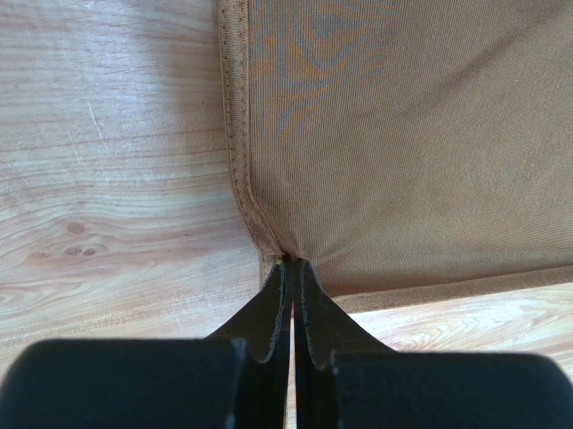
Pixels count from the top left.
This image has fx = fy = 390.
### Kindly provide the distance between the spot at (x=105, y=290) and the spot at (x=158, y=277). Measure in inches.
Somewhere around 0.9 in.

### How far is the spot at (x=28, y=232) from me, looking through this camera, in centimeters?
The spot at (x=28, y=232) sits about 13.5 cm away.

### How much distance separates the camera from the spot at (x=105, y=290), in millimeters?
155 mm from the camera.

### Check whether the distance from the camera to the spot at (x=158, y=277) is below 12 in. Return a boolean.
true

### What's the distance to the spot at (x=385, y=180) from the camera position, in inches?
It's 5.8 in away.

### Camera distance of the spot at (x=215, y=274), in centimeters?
15.9 cm from the camera.

